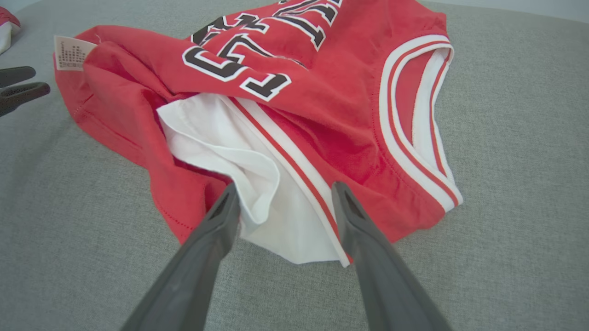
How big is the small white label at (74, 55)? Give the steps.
Physical size ≈ 2.5 cm
Edge pixels: (74, 70), (75, 38)
Apparent size = √((75 - 74)² + (70 - 38)²) = 32 px
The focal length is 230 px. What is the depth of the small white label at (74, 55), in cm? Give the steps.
Distance from the camera = focal length × physical size / apparent size = 230 × 2.5 / 32 = 18.0 cm
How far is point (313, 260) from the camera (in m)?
0.145
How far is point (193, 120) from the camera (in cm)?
14.4
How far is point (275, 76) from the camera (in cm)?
13.4
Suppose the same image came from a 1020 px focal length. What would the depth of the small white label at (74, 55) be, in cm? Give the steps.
Distance from the camera = focal length × physical size / apparent size = 1020 × 2.5 / 32 = 79.7 cm
